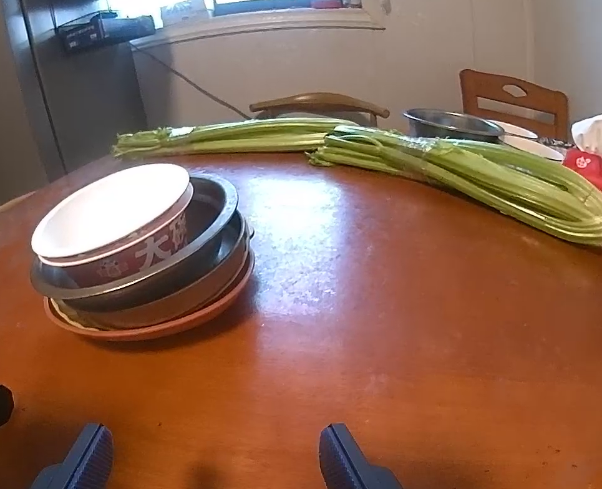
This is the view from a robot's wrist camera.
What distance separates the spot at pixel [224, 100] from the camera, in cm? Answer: 138.4 cm.
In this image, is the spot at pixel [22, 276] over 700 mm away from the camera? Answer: Nope
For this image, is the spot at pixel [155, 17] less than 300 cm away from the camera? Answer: Yep
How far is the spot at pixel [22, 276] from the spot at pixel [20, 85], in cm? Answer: I'd say 70.7 cm.
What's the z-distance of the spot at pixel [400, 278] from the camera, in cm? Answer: Its depth is about 29.4 cm.
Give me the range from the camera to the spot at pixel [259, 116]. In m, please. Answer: I'd say 1.396 m.
